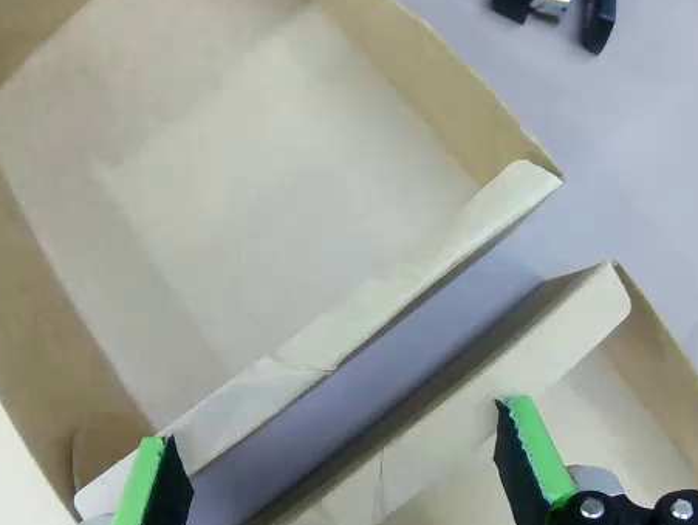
what's the gap in depth from point (167, 480) to point (155, 42)
136 millimetres
What distance is point (641, 130) from the camera at?
232 millimetres
Estimate depth: point (482, 470).
224 millimetres
Find the distance between point (570, 439) and the camera.
221 millimetres
Point (681, 171): less than 93 millimetres from camera?
no
For the log: distance between point (316, 5) and point (482, 470)?
223 millimetres
